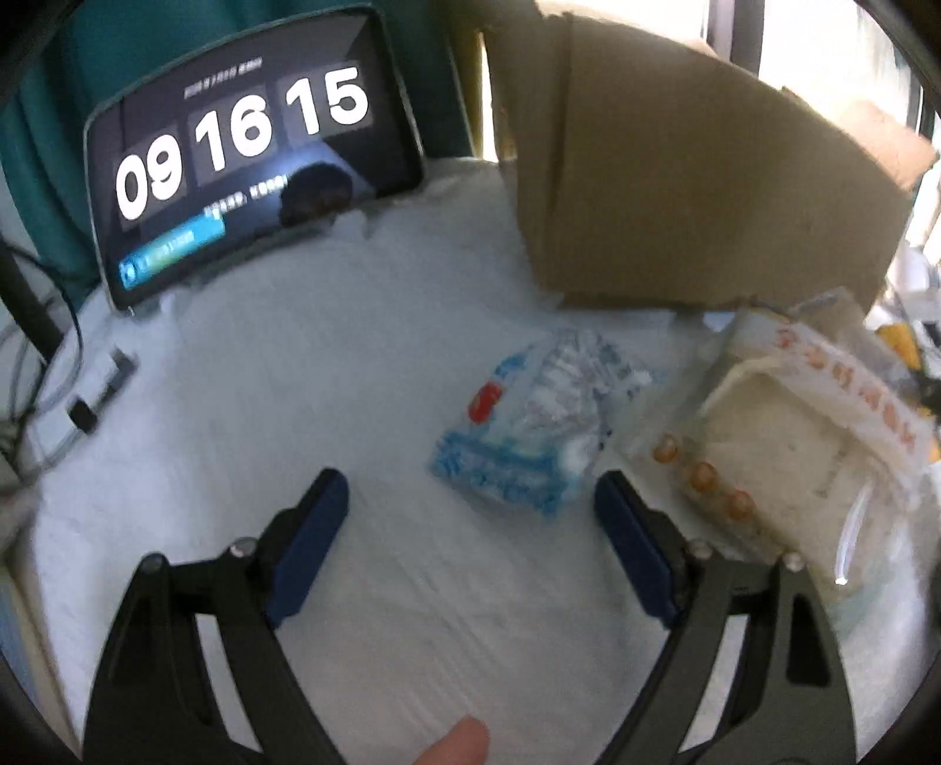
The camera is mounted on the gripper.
Input: Would you mind estimating how wide the blue-and-white snack packet is? Round it.
Output: 4 centimetres
Input: How far does the camera sit from the blue-and-white snack packet?
(A) 10 centimetres
(B) 19 centimetres
Output: A
Input: How far from the camera would you say the clock is?
(A) 34 centimetres
(B) 12 centimetres
(C) 17 centimetres
(D) 24 centimetres
Output: C
